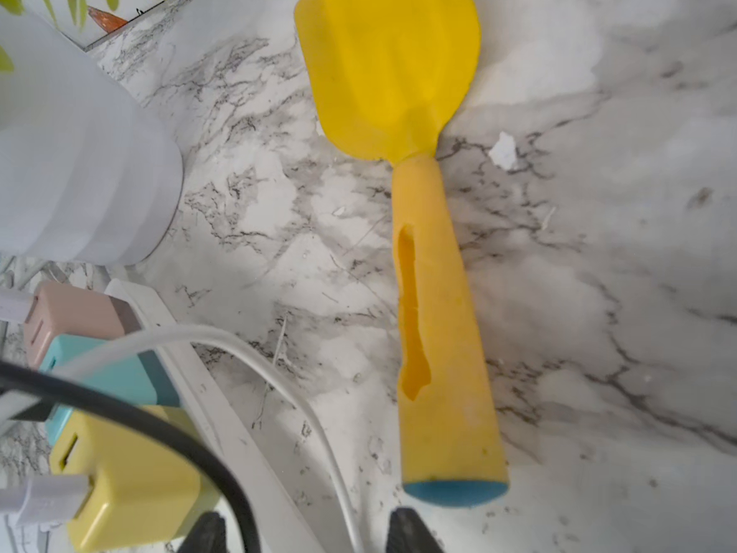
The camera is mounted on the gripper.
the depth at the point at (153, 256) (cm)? around 25.8 centimetres
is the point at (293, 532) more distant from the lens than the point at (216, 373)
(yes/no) no
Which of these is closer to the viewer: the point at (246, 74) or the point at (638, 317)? the point at (638, 317)
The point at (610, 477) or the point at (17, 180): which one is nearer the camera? the point at (610, 477)
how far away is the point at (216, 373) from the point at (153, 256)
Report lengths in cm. around 10.7 centimetres
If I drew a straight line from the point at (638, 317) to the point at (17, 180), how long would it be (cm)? around 25.0 centimetres
